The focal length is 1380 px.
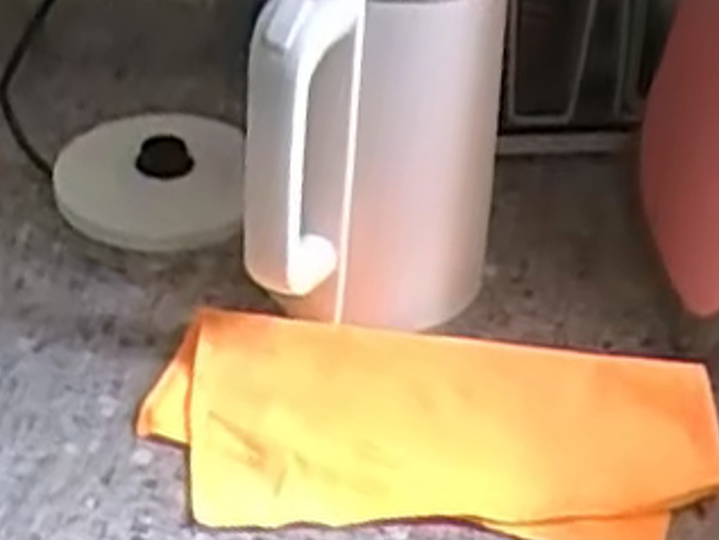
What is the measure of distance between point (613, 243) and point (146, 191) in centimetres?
28.6

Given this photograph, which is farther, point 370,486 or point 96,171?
point 96,171

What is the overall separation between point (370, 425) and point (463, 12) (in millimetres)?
212

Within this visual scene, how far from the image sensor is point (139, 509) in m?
0.670

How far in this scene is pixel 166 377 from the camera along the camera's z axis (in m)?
0.712

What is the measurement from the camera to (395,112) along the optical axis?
754 millimetres

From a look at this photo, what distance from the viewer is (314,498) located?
0.682 m

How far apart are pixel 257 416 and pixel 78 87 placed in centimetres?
34.3

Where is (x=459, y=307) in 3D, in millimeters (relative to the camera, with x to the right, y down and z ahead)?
(60, 23, 832)

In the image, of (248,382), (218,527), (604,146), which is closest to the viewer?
(218,527)

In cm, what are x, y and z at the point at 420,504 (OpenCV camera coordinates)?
(3.0, 11.6, 67.6)

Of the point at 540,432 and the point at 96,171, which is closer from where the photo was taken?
the point at 540,432

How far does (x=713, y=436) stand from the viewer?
71.5cm

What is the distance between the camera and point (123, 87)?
0.952m

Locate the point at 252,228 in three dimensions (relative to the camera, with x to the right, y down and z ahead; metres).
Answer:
(-0.058, -0.023, 0.748)

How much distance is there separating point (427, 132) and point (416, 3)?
0.118 metres

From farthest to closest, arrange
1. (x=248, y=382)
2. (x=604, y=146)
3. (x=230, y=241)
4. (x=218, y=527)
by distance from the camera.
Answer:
(x=604, y=146), (x=230, y=241), (x=248, y=382), (x=218, y=527)

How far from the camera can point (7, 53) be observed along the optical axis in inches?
36.74

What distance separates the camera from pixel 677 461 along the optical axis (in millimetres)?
698

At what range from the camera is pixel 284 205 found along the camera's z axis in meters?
0.706

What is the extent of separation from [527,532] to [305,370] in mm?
150

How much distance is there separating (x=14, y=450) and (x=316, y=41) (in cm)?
25.5

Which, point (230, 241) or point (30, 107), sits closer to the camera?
point (230, 241)
